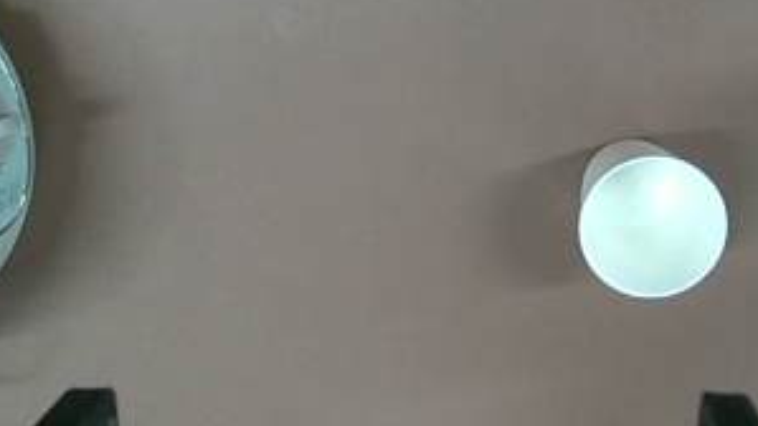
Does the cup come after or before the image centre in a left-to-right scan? after
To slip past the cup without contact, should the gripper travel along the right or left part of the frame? left
